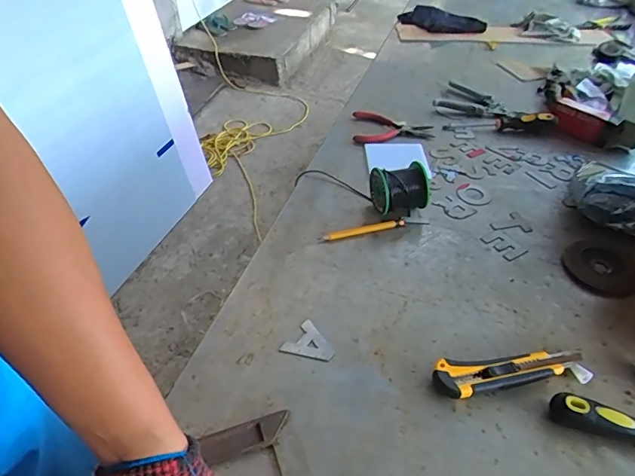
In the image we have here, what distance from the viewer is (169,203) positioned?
5.870 feet

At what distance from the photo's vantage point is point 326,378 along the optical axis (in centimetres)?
51.6

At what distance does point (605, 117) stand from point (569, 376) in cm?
68.0

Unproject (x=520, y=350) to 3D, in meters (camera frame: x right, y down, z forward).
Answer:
(0.229, 0.127, 0.543)

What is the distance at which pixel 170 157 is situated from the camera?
1.744 metres

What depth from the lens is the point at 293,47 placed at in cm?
273.1

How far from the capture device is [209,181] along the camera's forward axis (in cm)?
200.5

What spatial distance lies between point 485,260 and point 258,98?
209.4cm

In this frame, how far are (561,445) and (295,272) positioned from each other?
1.150ft

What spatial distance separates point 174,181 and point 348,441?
58.45 inches

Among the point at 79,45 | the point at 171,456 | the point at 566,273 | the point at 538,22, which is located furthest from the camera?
the point at 79,45

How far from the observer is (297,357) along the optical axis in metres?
0.534

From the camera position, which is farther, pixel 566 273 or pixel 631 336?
pixel 566 273

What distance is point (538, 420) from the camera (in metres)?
0.490

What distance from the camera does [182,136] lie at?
1.736 m

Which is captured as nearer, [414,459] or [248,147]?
[414,459]

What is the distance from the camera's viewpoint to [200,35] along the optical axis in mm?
2614

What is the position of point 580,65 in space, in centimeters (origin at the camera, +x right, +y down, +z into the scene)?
(65.3, -42.8, 119.4)

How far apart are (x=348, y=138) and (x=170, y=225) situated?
3.663 ft

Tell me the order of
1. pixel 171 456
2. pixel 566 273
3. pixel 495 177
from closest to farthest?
pixel 171 456 → pixel 566 273 → pixel 495 177

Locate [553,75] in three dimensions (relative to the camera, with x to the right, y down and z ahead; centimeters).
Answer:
(53.8, -37.1, 109.9)

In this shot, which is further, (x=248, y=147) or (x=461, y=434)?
(x=248, y=147)

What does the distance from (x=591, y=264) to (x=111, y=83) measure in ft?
4.899
